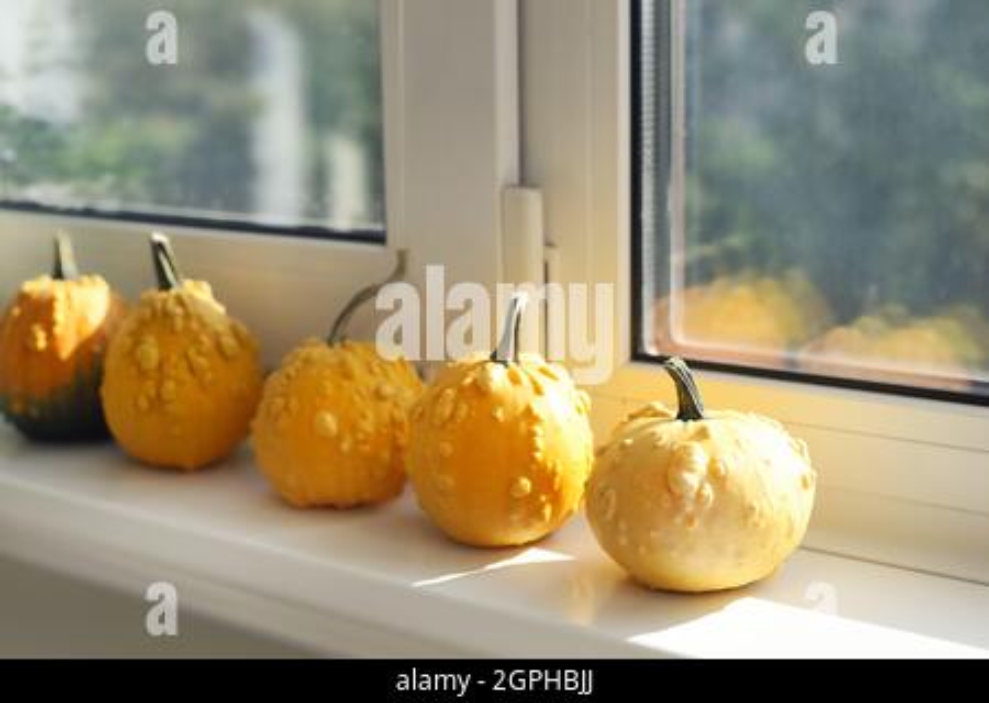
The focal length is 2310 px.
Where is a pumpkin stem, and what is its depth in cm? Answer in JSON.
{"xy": [365, 297], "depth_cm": 111.1}
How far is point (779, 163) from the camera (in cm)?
102.7
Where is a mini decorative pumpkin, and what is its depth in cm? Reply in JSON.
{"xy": [337, 420], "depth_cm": 105.8}
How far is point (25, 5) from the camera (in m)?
1.315
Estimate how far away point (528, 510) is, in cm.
101.0
